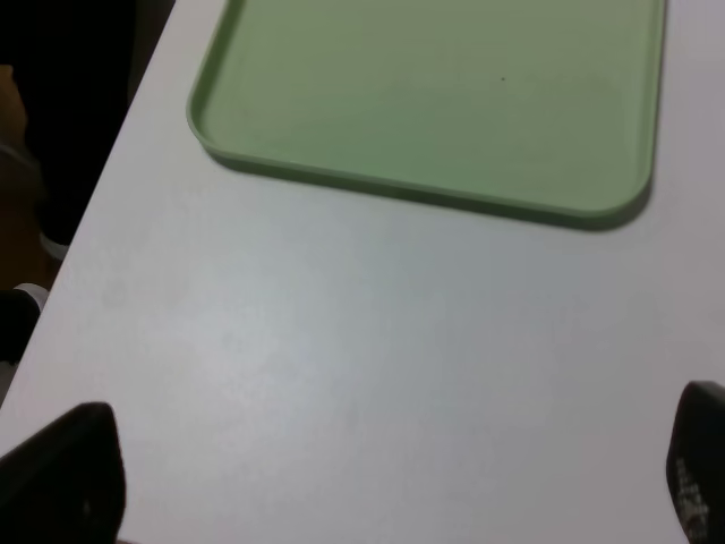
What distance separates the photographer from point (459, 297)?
14.03 inches

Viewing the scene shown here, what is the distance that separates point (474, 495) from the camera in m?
0.32

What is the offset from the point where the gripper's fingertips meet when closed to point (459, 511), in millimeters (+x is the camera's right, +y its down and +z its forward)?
(38, 77, 191)

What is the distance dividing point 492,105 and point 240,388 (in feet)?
0.70

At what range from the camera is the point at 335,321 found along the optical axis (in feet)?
1.16

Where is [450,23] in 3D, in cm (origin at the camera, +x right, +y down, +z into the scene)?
(5.0, -15.5, 42.3)

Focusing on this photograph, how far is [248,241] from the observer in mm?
376

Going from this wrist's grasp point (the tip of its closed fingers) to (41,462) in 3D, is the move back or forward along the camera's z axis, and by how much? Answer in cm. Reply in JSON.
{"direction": "back", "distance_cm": 2.5}

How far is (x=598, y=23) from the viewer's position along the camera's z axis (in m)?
0.42

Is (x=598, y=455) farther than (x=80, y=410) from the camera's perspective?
Yes

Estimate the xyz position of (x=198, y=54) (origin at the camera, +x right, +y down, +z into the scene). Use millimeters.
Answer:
(-105, -137, 429)

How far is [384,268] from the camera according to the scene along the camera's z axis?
0.36 meters

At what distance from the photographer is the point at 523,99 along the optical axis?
0.40 meters

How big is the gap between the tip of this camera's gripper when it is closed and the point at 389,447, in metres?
0.21

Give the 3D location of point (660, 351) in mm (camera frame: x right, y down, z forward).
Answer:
(143, 37, 339)

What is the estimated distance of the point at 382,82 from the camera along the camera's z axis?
409mm

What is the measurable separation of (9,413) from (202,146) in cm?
17.5

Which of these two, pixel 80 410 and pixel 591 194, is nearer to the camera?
pixel 80 410

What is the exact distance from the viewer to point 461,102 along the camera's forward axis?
40.1 centimetres

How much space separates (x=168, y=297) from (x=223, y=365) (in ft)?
0.16

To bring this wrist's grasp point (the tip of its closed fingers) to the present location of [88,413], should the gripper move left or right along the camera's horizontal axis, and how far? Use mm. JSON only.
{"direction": "left", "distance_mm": 49}

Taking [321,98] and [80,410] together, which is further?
[321,98]

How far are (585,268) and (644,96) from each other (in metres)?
0.11

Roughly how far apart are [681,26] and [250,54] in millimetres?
260

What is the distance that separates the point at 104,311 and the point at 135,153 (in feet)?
0.32
